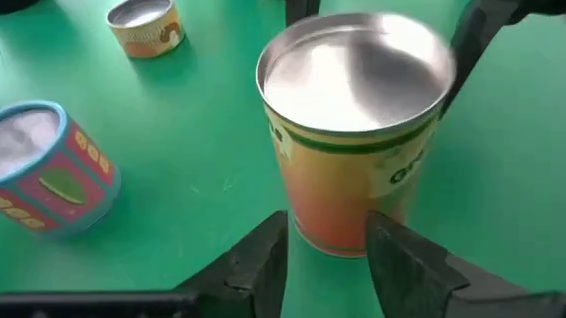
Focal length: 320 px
1. How much farther than the blue can at [35, 175] is the spot at pixel [71, 248] from the camera? Tell me briefly.
Close to 1.2 inches.
2. The spot at pixel [449, 196] or the spot at pixel [367, 83]: which one is farther away from the camera? Tell me briefly.
It's the spot at pixel [449, 196].
3. What's the depth to the spot at pixel [113, 143]? Tell me briefly.
The spot at pixel [113, 143] sits about 9.9 inches away.
4. Range to the spot at pixel [421, 34]? Tell me briefly.
4.5 inches from the camera.
5. Which would the camera see as farther away: the spot at pixel [1, 97] or the spot at pixel [458, 223]? Tell me briefly.
It would be the spot at pixel [1, 97].
